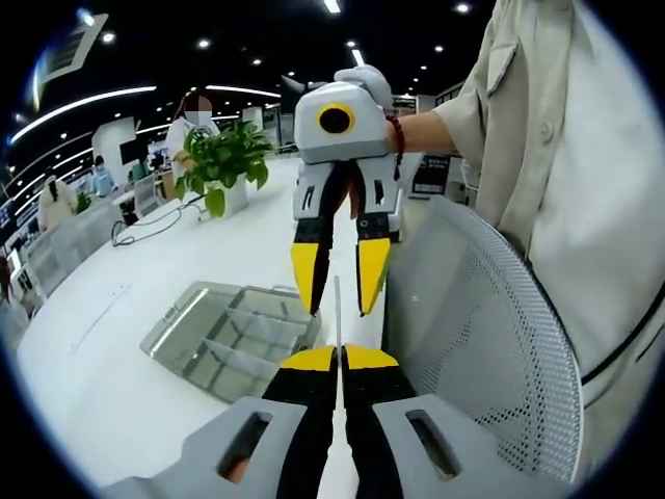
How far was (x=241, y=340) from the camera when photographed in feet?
0.851

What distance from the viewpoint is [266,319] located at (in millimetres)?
232

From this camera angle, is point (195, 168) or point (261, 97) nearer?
point (195, 168)

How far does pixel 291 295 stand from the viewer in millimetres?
277

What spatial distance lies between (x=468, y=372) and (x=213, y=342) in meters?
0.261

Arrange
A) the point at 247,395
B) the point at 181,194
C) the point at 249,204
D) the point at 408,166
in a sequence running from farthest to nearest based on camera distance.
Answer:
the point at 408,166, the point at 249,204, the point at 181,194, the point at 247,395

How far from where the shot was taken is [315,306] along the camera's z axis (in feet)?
0.477

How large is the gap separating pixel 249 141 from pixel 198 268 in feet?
1.409

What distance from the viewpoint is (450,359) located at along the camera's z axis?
18.2 centimetres

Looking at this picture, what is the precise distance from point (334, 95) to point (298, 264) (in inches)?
4.94

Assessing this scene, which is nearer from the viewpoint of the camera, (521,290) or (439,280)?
(521,290)

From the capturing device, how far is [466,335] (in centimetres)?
17.7

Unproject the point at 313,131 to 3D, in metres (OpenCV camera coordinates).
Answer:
(-0.019, -0.091, 0.153)

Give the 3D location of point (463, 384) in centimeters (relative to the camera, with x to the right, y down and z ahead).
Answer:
(11.7, 12.6, 15.0)

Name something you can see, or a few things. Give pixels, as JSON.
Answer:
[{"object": "clear divider", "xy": [338, 317]}, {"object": "counter", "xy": [105, 395]}]

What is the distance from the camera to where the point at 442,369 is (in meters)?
0.186

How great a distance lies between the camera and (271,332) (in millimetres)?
246

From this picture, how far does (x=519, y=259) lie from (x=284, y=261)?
387 mm
